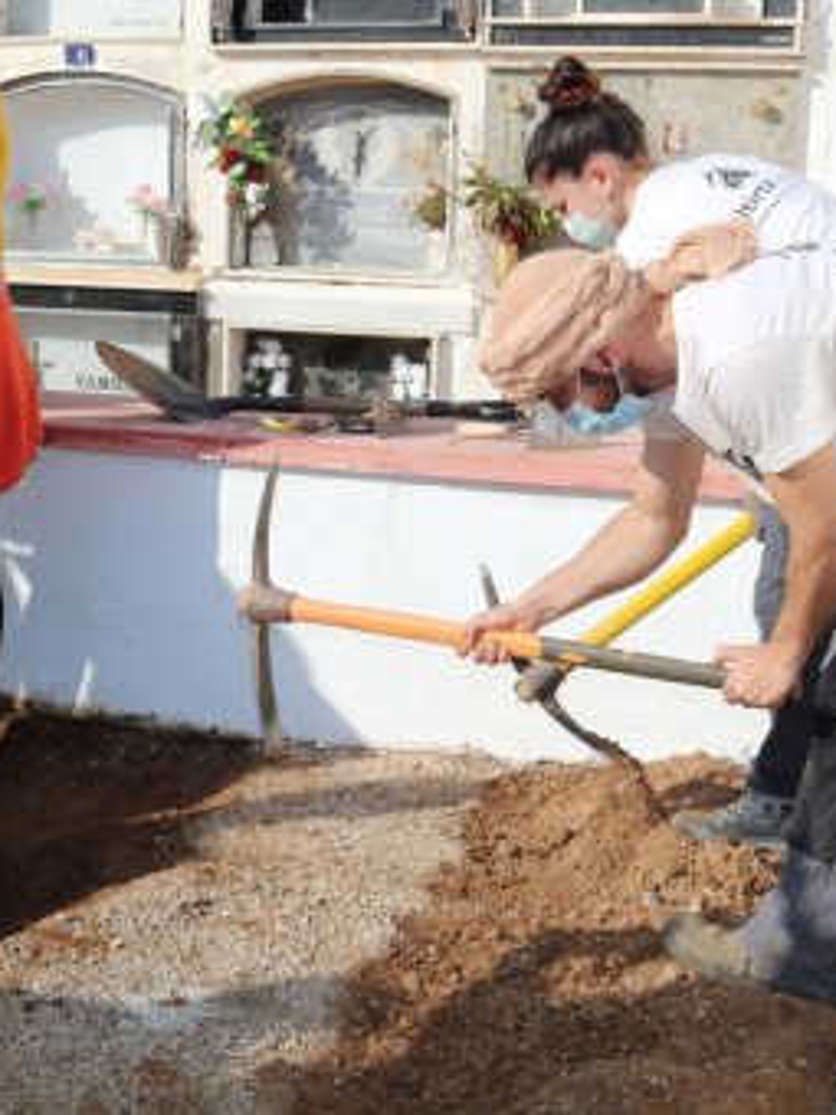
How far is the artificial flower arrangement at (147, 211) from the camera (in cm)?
998.4
